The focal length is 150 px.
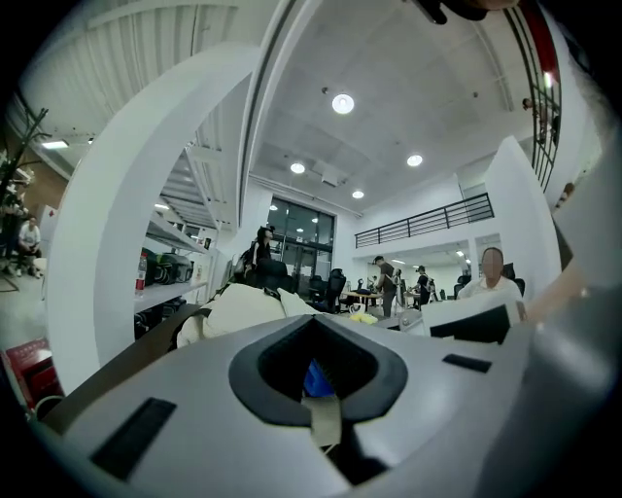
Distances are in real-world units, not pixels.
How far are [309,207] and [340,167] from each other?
239.0 centimetres

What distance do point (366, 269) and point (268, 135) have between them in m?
7.62

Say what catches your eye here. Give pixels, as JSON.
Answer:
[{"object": "backpack", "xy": [243, 306]}, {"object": "narrow beige strip", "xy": [323, 420]}]

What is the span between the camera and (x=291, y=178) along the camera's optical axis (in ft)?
21.09

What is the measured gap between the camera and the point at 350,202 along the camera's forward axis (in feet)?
25.60

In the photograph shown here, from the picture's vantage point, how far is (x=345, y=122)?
3.91 meters

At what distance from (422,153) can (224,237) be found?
806.5 cm

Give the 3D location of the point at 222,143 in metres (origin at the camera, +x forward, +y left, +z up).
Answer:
(1.421, 1.085, 1.224)

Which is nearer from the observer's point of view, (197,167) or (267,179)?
(197,167)

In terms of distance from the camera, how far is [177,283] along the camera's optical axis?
43.83 inches

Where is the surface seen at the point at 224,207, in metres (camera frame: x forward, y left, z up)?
(3.691, 2.398, 1.005)

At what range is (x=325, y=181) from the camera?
5404 mm

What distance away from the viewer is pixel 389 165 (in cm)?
515.0

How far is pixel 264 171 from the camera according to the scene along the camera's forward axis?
609.2cm

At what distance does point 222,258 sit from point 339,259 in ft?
16.74

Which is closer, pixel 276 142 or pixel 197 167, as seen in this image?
pixel 197 167

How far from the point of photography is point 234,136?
132.9 cm

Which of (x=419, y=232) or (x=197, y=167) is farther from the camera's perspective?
(x=419, y=232)
